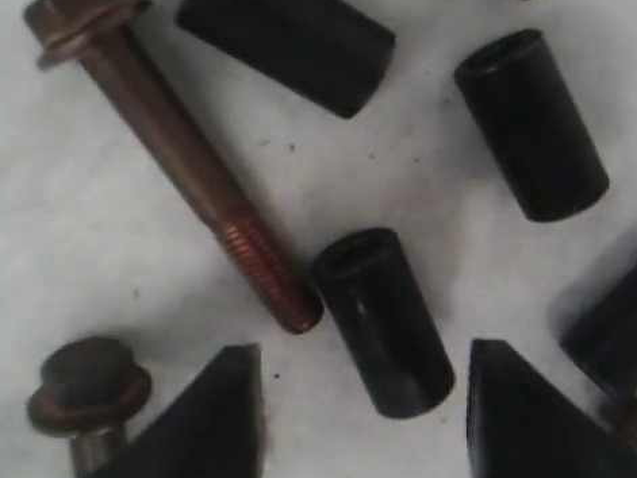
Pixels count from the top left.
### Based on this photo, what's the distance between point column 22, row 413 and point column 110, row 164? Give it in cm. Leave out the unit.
4.7

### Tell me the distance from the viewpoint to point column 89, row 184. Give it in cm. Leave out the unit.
11.3

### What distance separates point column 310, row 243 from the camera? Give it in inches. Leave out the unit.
4.9

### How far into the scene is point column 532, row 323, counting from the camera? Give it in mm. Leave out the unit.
138

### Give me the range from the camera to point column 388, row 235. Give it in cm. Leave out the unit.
12.1

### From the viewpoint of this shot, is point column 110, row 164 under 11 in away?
yep

